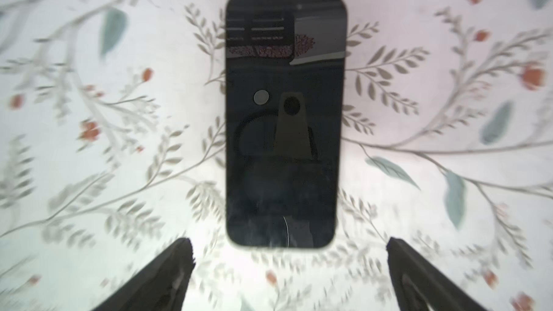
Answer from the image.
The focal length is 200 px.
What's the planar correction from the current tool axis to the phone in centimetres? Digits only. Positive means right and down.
[-0.4, -3.9]
